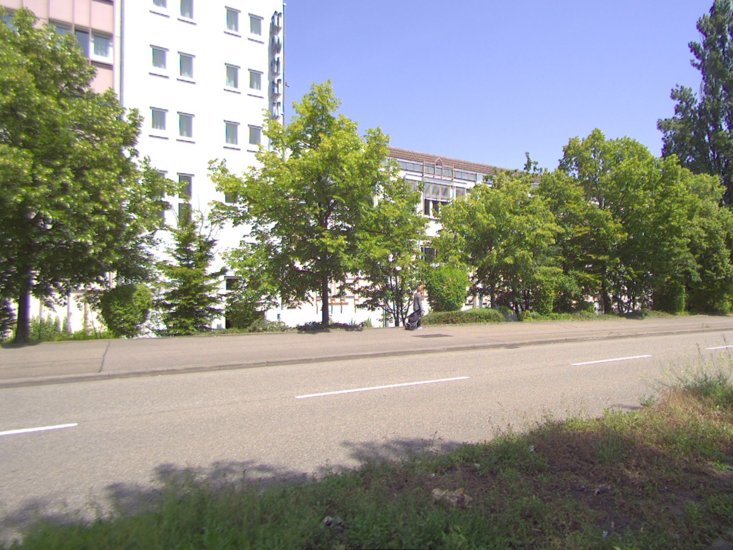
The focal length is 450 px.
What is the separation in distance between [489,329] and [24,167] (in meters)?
14.1

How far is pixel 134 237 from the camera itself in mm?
14371

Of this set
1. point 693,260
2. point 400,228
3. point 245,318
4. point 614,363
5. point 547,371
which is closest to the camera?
point 547,371

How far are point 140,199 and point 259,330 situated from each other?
17.0ft

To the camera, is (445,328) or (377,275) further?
(377,275)

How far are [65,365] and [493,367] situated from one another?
847cm

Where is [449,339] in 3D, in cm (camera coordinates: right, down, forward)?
(247, 185, 1324)

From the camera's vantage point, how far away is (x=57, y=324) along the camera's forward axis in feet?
68.9

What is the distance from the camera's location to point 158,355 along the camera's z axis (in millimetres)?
10500

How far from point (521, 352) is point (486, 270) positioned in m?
16.3

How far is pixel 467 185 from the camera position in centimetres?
2609

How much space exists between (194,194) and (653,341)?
20859 millimetres

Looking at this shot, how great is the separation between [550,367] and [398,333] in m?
6.67

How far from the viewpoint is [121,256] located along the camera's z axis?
14038mm

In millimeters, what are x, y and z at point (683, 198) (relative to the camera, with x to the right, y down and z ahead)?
(16852, -3913, 23080)

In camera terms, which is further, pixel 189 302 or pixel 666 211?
pixel 666 211

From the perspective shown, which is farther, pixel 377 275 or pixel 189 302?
pixel 377 275

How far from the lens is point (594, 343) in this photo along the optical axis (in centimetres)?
1322

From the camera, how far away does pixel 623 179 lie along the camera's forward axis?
77.1 feet

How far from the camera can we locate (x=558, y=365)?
905cm

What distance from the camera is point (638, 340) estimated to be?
1367cm

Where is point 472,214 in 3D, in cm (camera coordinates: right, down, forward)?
(550, -299, 2306)

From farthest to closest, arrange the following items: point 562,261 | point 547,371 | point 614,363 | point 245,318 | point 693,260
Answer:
point 693,260, point 562,261, point 245,318, point 614,363, point 547,371
